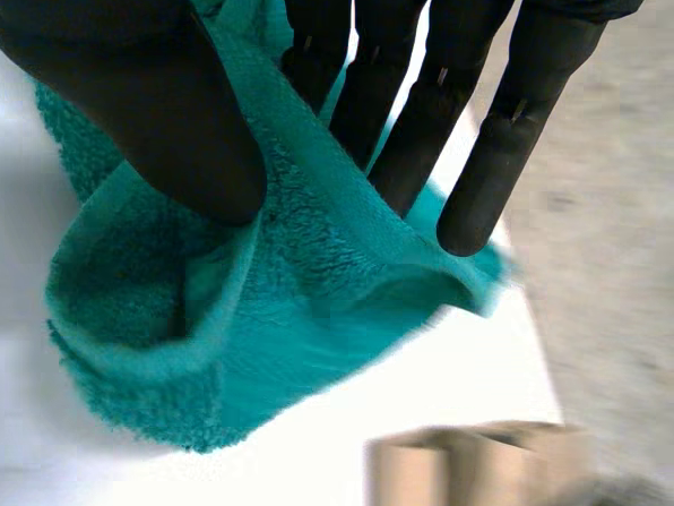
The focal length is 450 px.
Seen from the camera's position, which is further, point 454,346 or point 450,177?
point 450,177

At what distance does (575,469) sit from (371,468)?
0.466ft

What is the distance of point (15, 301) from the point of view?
11.9cm

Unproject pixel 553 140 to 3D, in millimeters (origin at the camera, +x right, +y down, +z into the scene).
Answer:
(264, -137, 544)

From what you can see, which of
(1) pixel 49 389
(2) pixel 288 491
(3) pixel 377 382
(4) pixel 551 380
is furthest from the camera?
(4) pixel 551 380

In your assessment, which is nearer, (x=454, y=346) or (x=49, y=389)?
(x=49, y=389)

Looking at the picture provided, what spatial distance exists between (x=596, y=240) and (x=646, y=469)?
257 millimetres

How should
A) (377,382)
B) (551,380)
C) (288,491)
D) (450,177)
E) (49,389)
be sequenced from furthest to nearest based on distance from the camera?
(551,380) > (450,177) > (377,382) > (288,491) > (49,389)

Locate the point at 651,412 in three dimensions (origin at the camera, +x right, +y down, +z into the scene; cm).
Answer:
(34.5, 17.5, 49.6)

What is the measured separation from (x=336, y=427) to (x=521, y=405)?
297 millimetres

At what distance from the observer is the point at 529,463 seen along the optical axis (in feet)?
0.682

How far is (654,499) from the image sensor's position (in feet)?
0.920

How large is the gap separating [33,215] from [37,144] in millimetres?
24

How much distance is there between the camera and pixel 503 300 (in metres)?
0.481

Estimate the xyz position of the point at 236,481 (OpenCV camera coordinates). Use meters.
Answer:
(-0.036, 0.082, 0.160)

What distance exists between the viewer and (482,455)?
20.5 cm

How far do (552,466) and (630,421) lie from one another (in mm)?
338

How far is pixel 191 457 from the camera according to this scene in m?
0.148

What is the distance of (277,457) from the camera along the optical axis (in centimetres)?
17.7

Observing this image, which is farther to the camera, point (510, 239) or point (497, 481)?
point (510, 239)

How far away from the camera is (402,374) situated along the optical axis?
0.268 meters

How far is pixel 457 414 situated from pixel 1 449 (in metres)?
0.270

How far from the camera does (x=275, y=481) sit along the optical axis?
17.3cm
